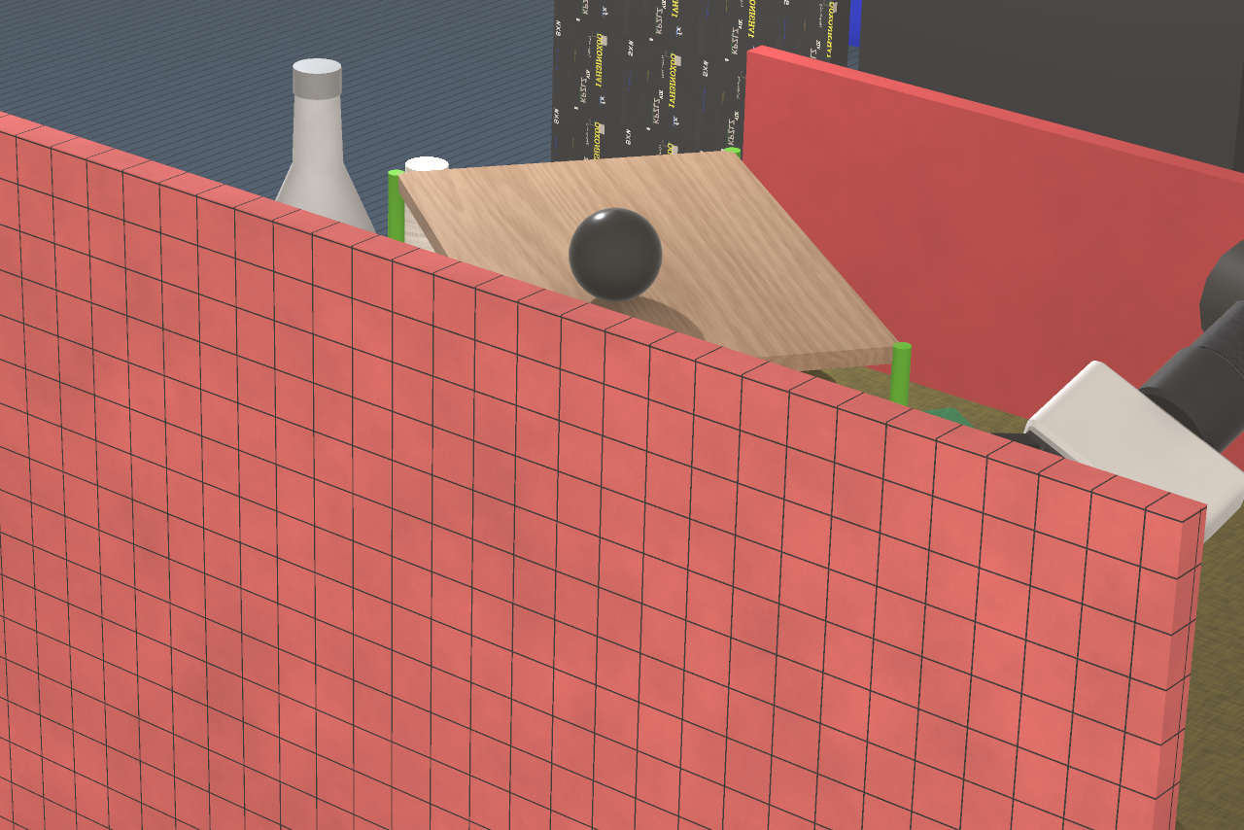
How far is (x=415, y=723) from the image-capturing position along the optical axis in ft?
6.10

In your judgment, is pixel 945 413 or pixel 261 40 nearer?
pixel 945 413

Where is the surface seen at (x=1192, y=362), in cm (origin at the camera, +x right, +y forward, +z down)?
(31.8, 205.2, -2.9)

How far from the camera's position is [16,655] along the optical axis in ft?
6.73

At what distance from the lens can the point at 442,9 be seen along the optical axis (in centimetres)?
602.4

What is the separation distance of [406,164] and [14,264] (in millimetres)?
656

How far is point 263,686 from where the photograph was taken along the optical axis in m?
1.93

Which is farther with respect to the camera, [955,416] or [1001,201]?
[1001,201]

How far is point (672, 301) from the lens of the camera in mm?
2236

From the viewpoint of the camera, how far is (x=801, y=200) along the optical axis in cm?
295.0

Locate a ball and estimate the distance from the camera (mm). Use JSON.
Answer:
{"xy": [615, 255], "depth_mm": 2198}

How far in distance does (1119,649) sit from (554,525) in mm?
312

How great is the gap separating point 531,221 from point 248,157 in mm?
3043

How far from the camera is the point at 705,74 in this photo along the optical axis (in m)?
4.79

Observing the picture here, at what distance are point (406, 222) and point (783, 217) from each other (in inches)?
12.81

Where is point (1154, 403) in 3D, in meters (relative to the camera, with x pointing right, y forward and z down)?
(0.295, 2.044, -0.006)

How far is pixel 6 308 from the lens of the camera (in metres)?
1.96

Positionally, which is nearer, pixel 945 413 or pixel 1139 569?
pixel 1139 569
